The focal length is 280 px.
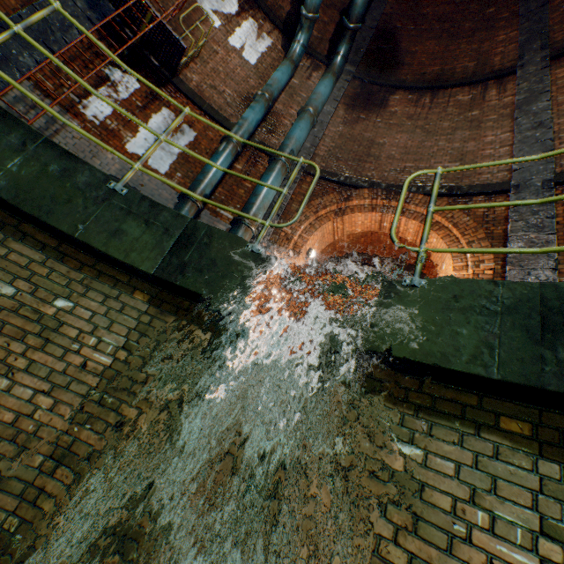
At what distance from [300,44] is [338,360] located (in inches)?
400

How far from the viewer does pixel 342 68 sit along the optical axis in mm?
9211

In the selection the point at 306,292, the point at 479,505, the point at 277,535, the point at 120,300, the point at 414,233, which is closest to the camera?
the point at 479,505

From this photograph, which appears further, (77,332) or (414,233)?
(414,233)

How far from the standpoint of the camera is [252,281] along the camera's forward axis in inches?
99.7

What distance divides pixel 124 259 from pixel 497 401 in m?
3.05

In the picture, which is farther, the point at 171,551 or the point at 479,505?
the point at 171,551

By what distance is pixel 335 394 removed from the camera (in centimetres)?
225

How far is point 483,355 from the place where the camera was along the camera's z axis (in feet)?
5.63

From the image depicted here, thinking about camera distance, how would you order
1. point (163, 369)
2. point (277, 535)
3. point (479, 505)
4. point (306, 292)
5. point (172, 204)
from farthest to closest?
point (306, 292), point (172, 204), point (163, 369), point (277, 535), point (479, 505)

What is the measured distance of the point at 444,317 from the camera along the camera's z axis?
6.38 feet

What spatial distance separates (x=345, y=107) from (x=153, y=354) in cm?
982

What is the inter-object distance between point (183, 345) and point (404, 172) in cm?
753

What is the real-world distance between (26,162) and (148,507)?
2990 millimetres

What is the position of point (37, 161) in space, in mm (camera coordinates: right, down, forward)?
(-2158, -1061, 2488)

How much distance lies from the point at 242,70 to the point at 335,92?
3.02m

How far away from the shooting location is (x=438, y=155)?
25.2 feet

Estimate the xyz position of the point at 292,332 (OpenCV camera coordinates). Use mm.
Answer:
(89, 445, 2479)

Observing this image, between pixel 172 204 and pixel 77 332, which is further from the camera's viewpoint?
pixel 172 204

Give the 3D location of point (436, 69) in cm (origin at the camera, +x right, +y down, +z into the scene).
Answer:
(536, -738, 978)

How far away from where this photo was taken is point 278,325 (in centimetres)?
253

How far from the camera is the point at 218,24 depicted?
821 cm

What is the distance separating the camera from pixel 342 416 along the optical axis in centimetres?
215
